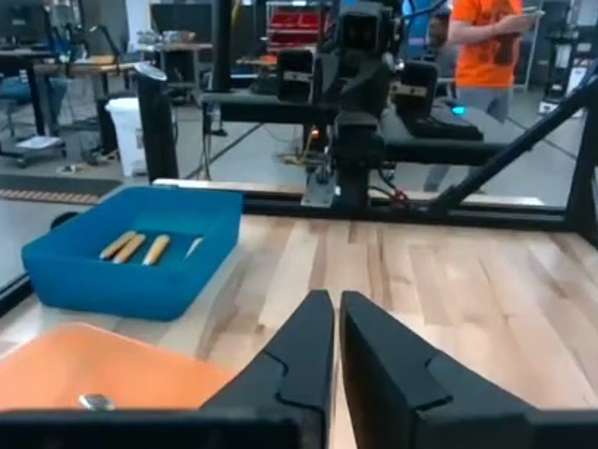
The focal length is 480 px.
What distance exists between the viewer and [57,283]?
49.3 centimetres

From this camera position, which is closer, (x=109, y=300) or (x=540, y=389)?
(x=540, y=389)

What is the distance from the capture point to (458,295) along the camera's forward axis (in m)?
0.561

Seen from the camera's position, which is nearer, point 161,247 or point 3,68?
point 161,247

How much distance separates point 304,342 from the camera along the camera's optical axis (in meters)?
0.077

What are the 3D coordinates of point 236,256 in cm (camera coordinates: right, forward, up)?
(-8.6, 65.3, -4.3)

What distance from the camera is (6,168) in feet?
13.280

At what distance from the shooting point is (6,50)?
399.3 cm

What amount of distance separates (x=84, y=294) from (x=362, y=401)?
477 millimetres

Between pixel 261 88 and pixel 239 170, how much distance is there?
239.9cm

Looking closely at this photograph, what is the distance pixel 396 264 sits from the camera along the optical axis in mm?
639

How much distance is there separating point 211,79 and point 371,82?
2.557 feet

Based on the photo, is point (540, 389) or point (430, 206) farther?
point (430, 206)

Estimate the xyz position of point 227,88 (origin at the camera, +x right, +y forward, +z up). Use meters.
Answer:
(-0.181, 1.208, 0.345)

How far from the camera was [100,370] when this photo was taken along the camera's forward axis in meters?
0.375

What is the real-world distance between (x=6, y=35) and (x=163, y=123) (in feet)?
9.661

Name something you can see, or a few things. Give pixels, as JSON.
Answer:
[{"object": "orange shirt", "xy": [494, 19]}]

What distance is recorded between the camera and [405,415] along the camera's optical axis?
0.063 metres
